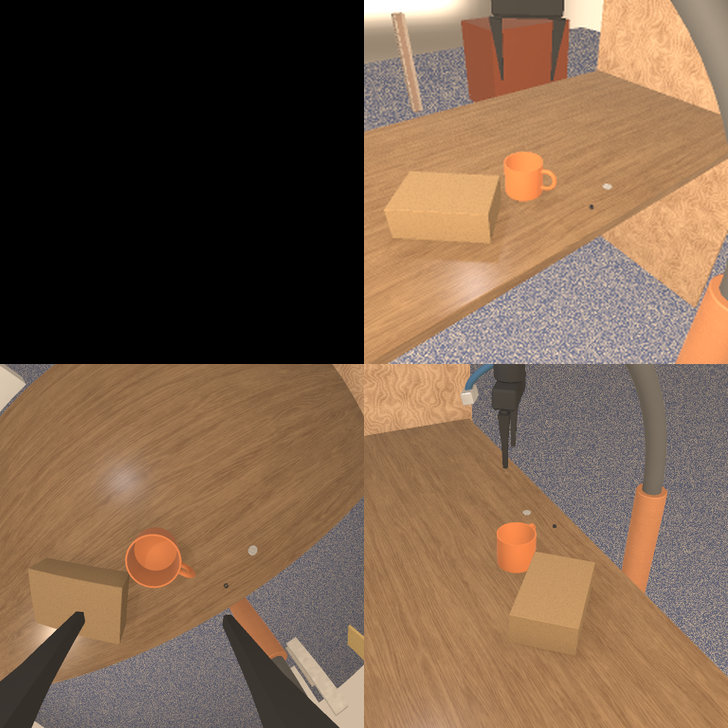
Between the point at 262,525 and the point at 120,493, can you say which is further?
the point at 262,525

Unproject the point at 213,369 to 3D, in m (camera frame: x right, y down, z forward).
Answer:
(0.083, -0.392, 0.301)

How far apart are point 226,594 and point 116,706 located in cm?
248.5

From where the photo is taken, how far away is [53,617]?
12.61 inches

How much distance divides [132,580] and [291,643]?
6.505ft

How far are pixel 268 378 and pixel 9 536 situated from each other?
2.457 ft

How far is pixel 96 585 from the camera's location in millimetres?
311

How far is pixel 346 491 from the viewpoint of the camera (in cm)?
39.1

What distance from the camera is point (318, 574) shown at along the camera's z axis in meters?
1.51

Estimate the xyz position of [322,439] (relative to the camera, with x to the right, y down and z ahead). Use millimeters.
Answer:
(367, -268, 355)

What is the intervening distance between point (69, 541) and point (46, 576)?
9.4cm

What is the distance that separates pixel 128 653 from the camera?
1.447 ft

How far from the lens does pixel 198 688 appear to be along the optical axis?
67.60 inches

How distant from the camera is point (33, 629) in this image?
0.41m

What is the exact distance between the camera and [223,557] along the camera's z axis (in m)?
0.40

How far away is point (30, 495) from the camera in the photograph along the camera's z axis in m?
0.33

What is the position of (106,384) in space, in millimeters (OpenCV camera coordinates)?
(-152, -350, 291)

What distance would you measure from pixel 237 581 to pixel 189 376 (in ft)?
1.51

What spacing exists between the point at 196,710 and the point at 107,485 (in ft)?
8.86
